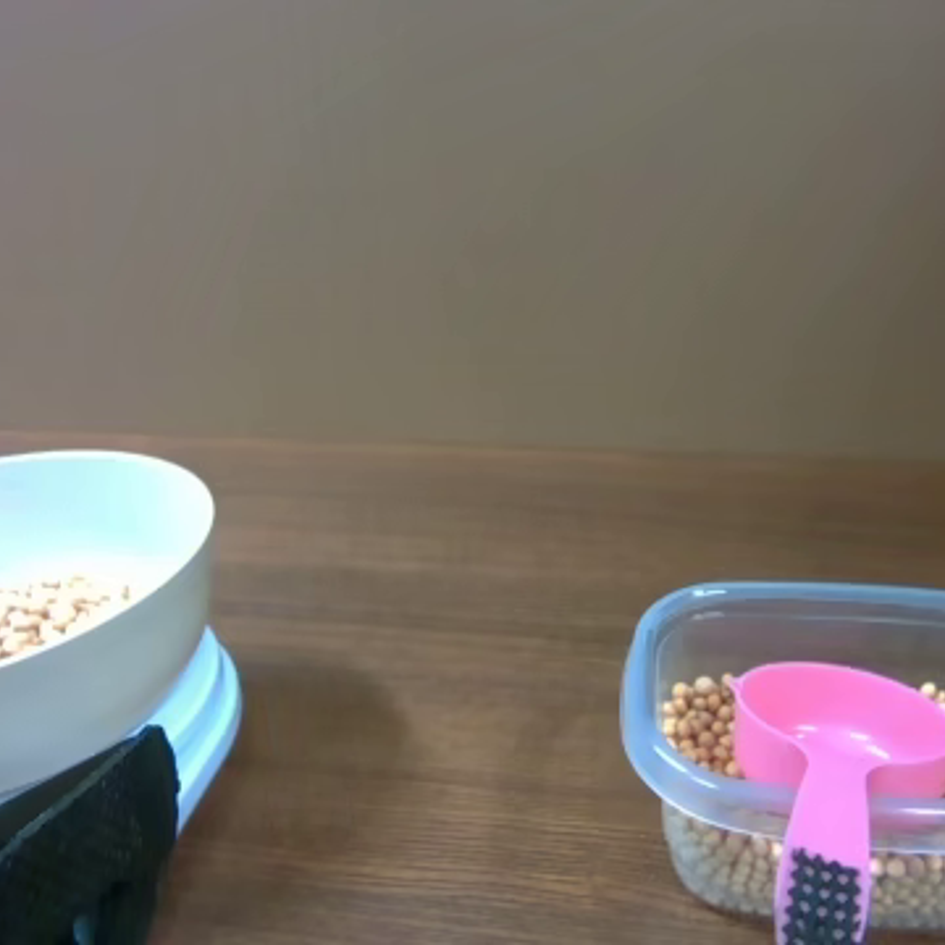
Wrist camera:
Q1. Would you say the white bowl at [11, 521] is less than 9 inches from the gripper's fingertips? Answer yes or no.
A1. no

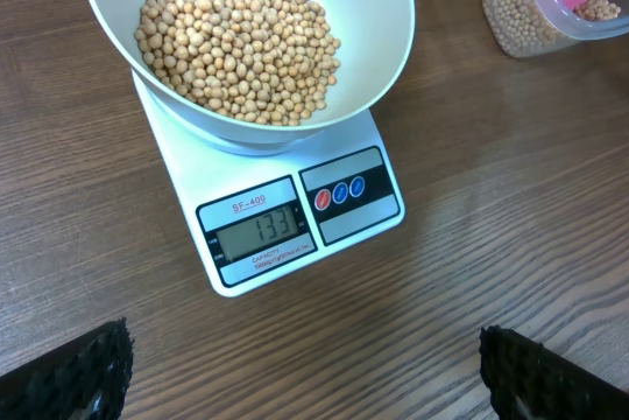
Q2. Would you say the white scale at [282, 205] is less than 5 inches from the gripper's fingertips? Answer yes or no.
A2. no

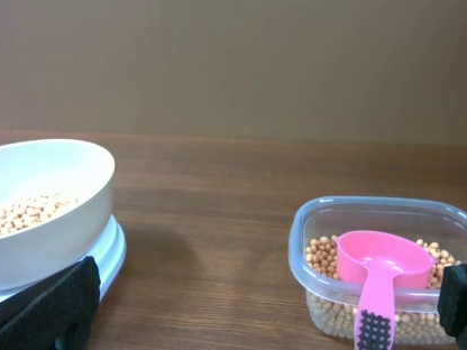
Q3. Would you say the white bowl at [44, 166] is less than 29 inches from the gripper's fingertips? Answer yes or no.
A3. yes

